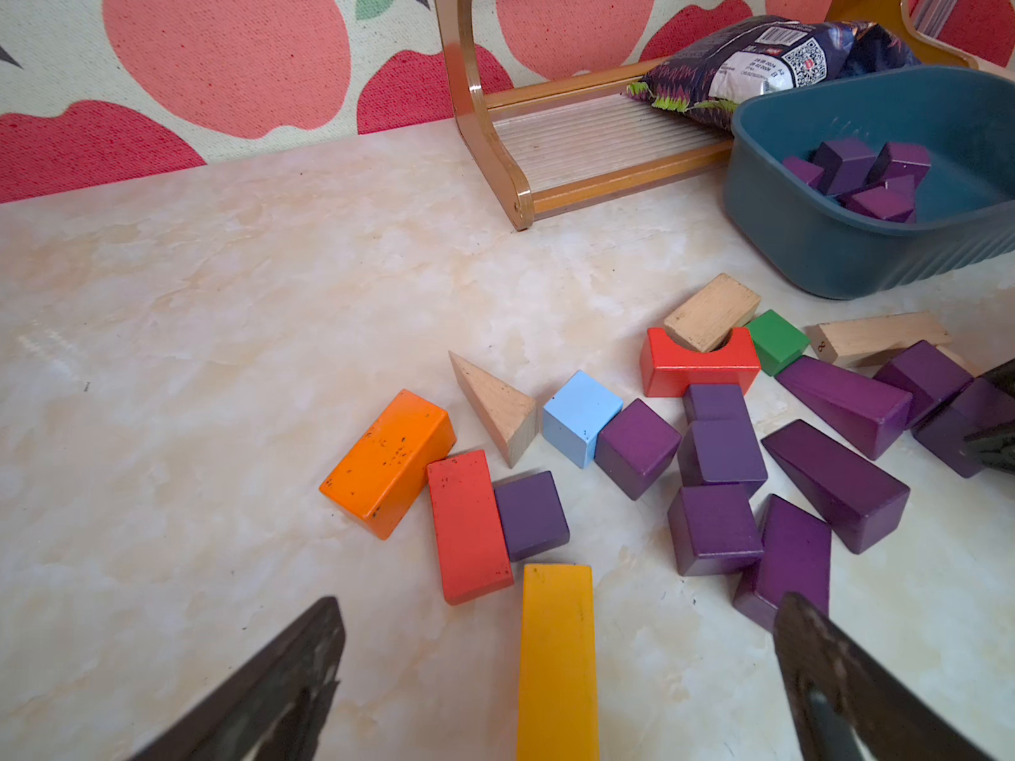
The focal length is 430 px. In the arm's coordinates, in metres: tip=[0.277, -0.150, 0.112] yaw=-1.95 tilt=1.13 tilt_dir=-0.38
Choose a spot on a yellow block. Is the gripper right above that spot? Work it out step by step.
Yellow block: at (556, 657)
Going straight down, the gripper lands at: (555, 659)
Gap right in the image: about 0.000 m
Gap up in the image: about 0.000 m
Image right, in the arm's axes = (cos(yaw), sin(yaw)) = (cos(-1.95), sin(-1.95)) = (-0.370, -0.929)
Image up, in the arm's axes = (-sin(yaw), cos(yaw)) = (0.929, -0.370)
Move = gap right * image right + gap up * image up = 0.000 * (-0.370, -0.929) + 0.000 * (0.929, -0.370) = (0.000, 0.000) m
New position = tip + move = (0.277, -0.150) + (0.000, 0.000) = (0.277, -0.150) m
Length of the move = sqrt(0.000^2 + 0.000^2) = 0.000 m
Lined up (within 0.02 m)? 0.000 < 0.02, so yes
